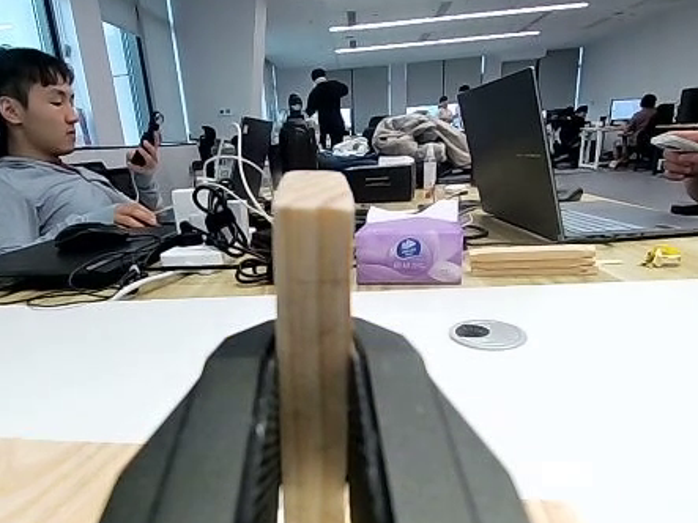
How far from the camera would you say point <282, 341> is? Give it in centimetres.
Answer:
Approximately 7.9 cm.
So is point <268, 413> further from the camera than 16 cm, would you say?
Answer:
No
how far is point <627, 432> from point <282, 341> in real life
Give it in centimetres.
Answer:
About 25.1 cm apart.
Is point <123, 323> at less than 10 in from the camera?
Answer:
No
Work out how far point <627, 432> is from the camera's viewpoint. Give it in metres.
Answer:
Depth: 0.258 m.
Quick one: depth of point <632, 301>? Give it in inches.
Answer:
17.7 in.
